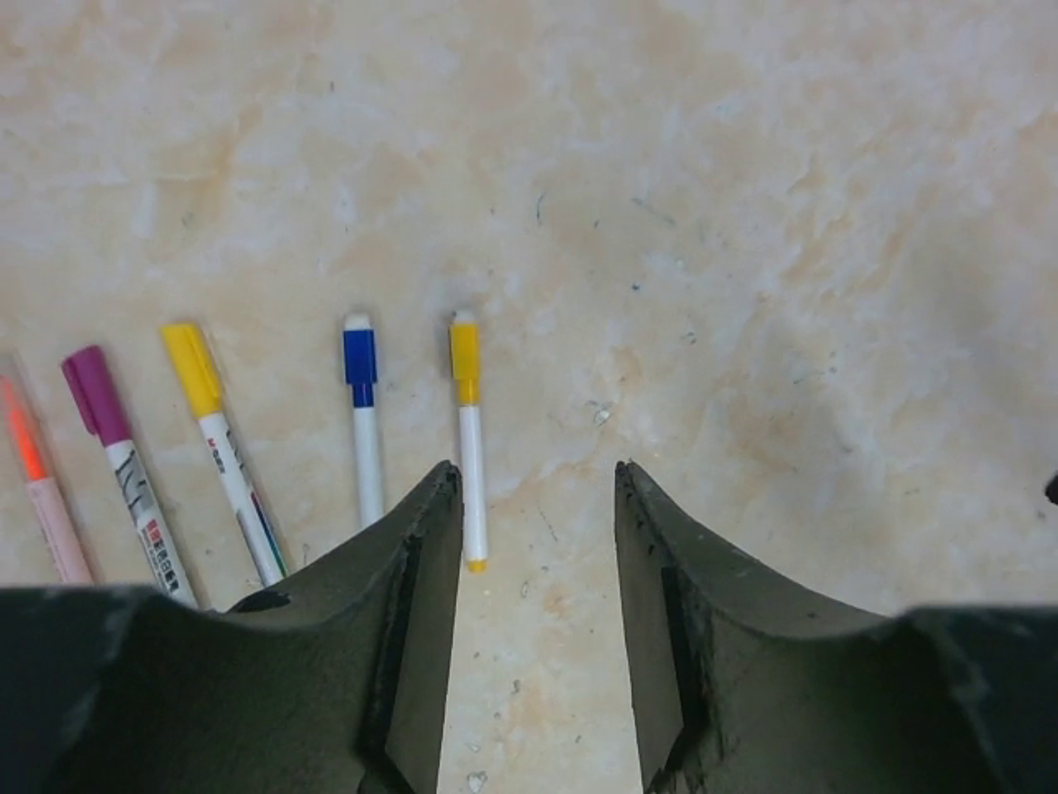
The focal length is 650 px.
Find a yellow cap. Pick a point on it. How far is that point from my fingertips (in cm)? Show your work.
Where the fingertips would meet: at (541, 481), depth ~ 14.9 cm
Yellow cap: at (185, 343), depth ~ 26.3 cm
Ahead = object depth - fingertip depth = 26.3 - 14.9 = 11.4 cm
Right of the fingertips ~ -14.5 cm
Down from the fingertips ~ -4.2 cm
Total distance = sqrt(ahead**2 + right**2 + down**2) = sqrt(11.4**2 + (-14.5)**2 + (-4.2)**2) = 18.9 cm
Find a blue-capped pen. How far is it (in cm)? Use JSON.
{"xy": [357, 338], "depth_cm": 27.3}
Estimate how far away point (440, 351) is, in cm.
29.0
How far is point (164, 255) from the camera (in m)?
0.274
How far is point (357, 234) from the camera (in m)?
0.288
